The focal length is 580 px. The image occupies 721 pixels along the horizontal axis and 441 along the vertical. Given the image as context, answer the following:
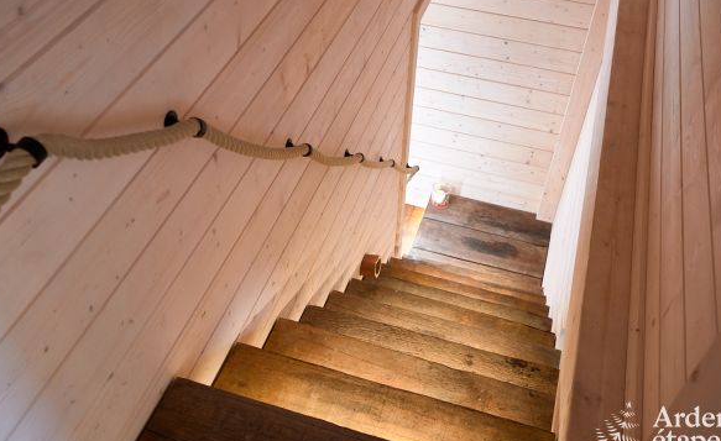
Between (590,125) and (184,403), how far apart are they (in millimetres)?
2737

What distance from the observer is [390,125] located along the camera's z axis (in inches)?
122

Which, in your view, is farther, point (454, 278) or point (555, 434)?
point (454, 278)

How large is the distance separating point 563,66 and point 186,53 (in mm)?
3455

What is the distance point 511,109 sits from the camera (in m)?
4.40

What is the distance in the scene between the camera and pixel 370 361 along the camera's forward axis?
2008 mm

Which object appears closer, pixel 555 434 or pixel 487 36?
pixel 555 434

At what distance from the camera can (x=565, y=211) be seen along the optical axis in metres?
3.91

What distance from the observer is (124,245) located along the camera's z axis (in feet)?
3.60

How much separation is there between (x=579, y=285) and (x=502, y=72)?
2.79m

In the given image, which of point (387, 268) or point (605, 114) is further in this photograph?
point (387, 268)

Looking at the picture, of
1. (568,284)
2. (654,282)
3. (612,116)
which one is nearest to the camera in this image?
(654,282)

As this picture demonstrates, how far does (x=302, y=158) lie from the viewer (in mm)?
1945

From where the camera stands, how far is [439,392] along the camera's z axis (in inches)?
76.1

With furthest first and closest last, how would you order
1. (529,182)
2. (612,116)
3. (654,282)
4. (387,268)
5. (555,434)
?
(529,182)
(387,268)
(612,116)
(555,434)
(654,282)

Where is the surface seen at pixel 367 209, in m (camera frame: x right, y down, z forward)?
(0.04, -0.06, 3.29)

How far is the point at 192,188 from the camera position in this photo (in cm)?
127

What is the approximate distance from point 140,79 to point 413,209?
16.5ft

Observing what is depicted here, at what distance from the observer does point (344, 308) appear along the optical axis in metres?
2.83

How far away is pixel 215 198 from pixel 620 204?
3.79ft

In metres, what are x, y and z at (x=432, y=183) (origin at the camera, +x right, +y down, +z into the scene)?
(0.68, -0.35, 5.46)

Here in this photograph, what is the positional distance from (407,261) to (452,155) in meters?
1.16

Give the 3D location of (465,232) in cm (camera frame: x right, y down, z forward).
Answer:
(95, 11, 518)
